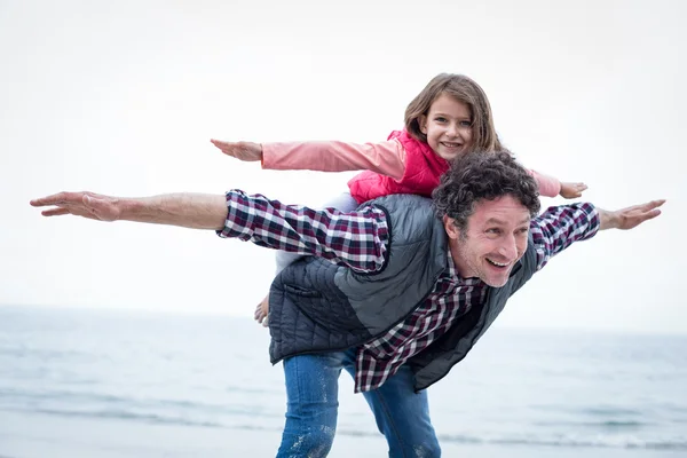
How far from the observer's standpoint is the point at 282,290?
2049 mm

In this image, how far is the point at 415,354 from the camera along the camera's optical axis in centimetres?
214

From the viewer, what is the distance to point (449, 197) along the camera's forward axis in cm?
188

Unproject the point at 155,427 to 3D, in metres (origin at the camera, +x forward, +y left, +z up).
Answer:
(4.41, 1.02, -1.07)

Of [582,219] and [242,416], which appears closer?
[582,219]

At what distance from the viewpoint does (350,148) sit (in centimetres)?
200

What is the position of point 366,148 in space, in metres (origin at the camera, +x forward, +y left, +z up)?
(2.04, -0.06, 0.20)

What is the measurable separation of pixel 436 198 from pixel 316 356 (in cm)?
47

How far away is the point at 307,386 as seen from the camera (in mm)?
1899

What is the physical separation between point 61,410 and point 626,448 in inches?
127

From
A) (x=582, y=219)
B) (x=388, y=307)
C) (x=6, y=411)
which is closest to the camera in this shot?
(x=388, y=307)

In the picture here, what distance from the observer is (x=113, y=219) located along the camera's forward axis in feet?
5.13

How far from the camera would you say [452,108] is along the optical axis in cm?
210

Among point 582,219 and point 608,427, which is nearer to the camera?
point 582,219

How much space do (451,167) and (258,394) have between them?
13.5ft

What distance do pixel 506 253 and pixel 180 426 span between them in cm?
310

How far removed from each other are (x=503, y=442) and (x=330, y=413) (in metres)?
2.82

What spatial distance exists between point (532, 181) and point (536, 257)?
212 millimetres

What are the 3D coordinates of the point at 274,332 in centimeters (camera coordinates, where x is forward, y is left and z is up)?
(202, 17, -26)

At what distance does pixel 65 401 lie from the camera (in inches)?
199

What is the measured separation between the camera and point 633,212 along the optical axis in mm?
2402

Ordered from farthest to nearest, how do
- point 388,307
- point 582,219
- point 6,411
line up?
point 6,411 → point 582,219 → point 388,307
